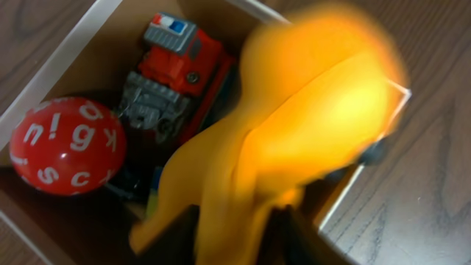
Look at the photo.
The red lettered ball — left of the gripper or not? (Y/N) Y
The yellow toy — left of the gripper or not? (Y/N) N
The red lettered ball relative to the end effector axis, up/down, as seen from the wrist camera? Roughly is fine. Reply in plain English. It's 1 centimeter up.
How far should I advance the hand so its fingertips are level with the red lettered ball? Roughly is fine. Reply in plain English. 5 centimeters.
